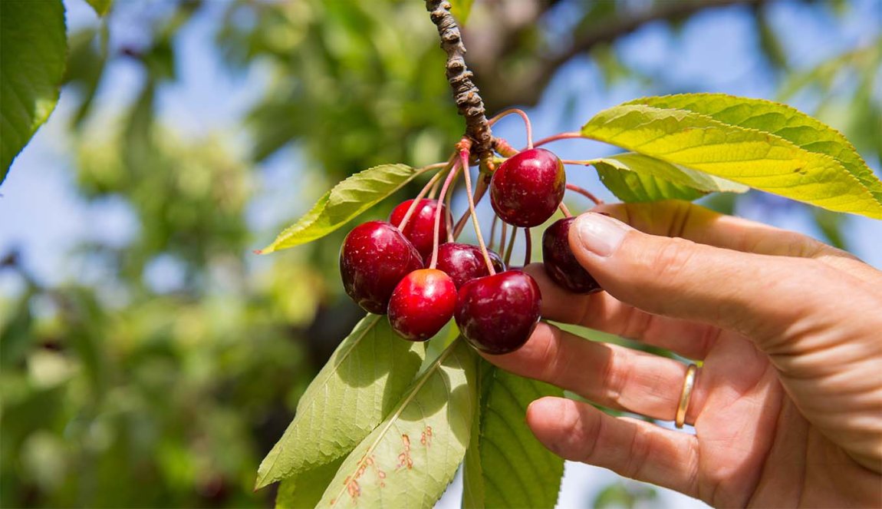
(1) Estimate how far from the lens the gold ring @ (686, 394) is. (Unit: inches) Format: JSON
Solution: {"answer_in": 14.2}
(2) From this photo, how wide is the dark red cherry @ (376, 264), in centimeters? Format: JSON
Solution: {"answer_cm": 2.3}
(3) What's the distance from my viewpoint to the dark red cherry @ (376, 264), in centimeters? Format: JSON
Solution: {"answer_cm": 28.7}
